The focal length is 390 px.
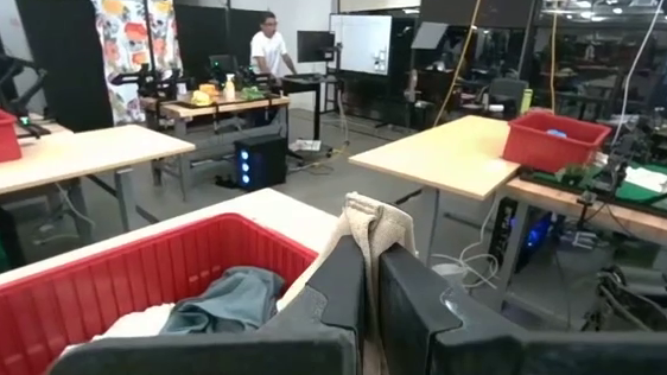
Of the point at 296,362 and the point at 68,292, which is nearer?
the point at 296,362

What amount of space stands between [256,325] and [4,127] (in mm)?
1805

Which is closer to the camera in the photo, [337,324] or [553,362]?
[553,362]

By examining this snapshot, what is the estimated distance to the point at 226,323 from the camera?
763mm

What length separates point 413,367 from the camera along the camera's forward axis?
0.067 m

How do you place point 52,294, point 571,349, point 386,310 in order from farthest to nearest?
point 52,294
point 386,310
point 571,349

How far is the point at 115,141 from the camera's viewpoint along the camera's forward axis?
225.7 centimetres

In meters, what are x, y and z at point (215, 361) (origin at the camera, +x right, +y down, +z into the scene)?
(-0.011, 0.016, 0.035)

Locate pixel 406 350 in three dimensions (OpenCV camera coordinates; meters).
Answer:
(0.014, 0.030, 0.071)

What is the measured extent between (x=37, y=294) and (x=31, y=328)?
0.064 metres

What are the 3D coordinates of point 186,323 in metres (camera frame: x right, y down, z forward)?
(-0.299, 0.277, 0.777)

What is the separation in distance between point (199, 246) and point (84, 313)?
0.273 m

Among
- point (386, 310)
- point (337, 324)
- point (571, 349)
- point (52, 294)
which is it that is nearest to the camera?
point (571, 349)

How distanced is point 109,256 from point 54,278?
10.2 cm

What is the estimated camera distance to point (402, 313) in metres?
0.073

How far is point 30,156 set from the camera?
1906 mm

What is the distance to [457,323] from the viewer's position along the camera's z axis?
60 millimetres

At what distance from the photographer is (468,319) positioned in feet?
0.200

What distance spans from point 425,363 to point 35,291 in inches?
34.93

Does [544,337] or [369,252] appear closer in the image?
[544,337]

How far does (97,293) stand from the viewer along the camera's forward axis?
796mm

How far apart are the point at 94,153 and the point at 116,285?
4.849 ft

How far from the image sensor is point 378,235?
100 millimetres
